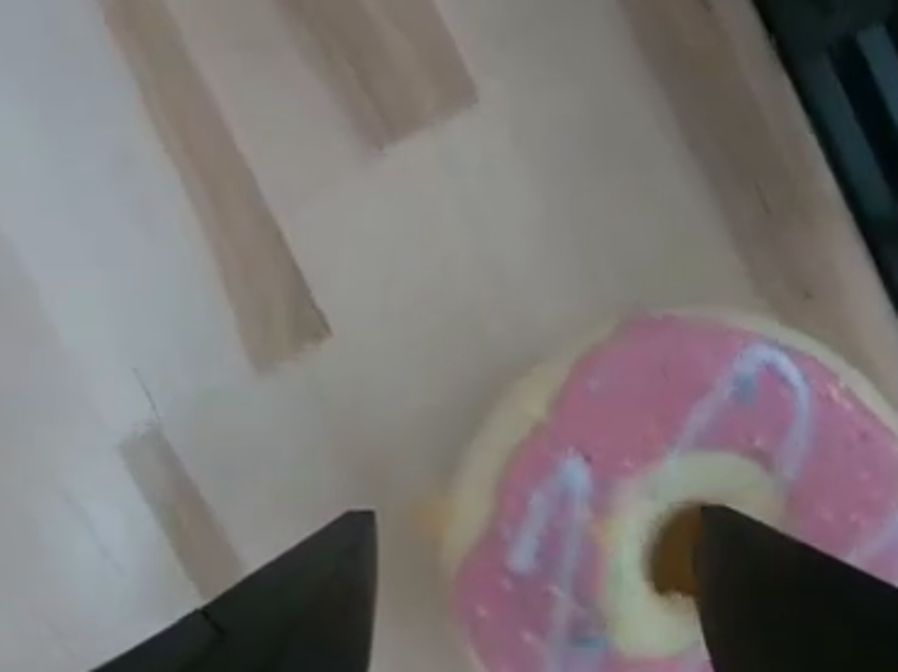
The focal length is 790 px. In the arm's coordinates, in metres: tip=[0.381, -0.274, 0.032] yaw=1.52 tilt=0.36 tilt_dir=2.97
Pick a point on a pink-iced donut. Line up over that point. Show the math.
Pink-iced donut: pixel (699, 566)
Spot straight below the gripper: (535, 531)
Gap right in the image ≈ 0.020 m
Gap up in the image ≈ -0.002 m
Image right, in the arm's axes = (cos(yaw), sin(yaw)) = (cos(1.52), sin(1.52)) = (0.051, 0.999)
Image up, in the arm's axes = (-sin(yaw), cos(yaw)) = (-0.999, 0.051)
Move = gap right × image right + gap up × image up = 0.020 × (0.051, 0.999) + (-0.002) × (-0.999, 0.051) = (0.003, 0.020) m
Target = tip + move = (0.381, -0.274) + (0.003, 0.020) = (0.384, -0.254) m
Length of the move = √(0.003² + 0.020²) = 0.02022 m
Already lined up (within 0.02 m)? 0.02022 ≥ 0.02, so no
